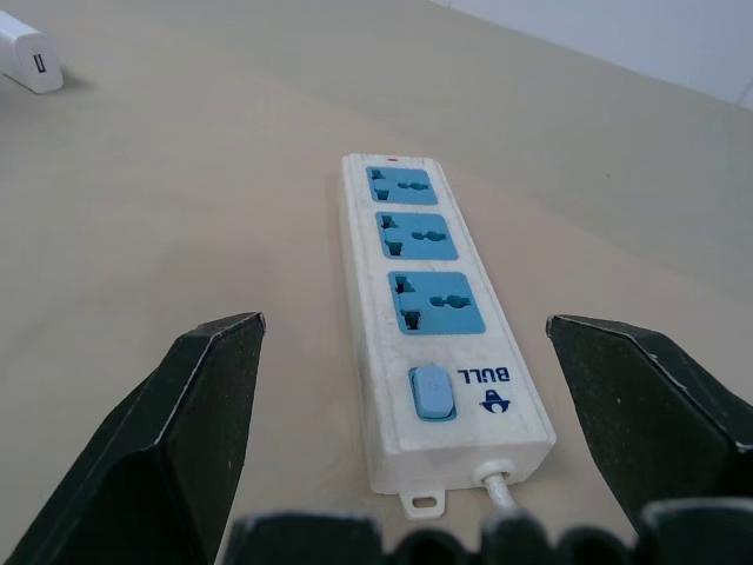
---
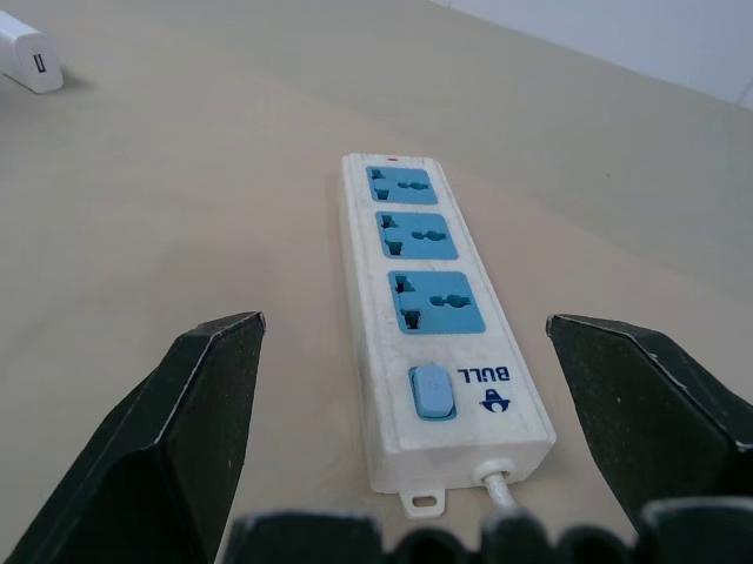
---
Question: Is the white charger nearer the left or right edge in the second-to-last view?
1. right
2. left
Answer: 2. left

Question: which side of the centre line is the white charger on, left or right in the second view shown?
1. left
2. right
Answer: 1. left

